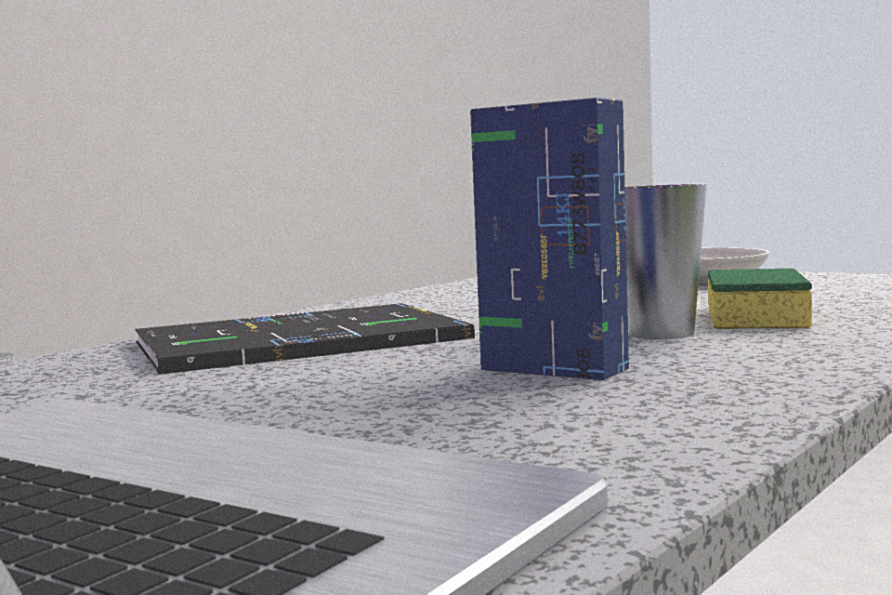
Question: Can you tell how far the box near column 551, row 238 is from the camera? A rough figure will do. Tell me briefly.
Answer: Looks like 611 mm.

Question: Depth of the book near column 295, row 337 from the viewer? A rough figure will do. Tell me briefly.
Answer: I'd estimate 756 mm.

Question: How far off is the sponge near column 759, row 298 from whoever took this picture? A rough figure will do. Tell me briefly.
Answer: About 762 mm from the camera.

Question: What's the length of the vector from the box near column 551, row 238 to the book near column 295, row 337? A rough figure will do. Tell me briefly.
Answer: approx 242 mm

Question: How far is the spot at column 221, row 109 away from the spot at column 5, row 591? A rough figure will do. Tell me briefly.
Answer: It's about 4021 mm.

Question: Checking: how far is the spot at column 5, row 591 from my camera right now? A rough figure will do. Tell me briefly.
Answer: Roughly 167 mm from the viewpoint.

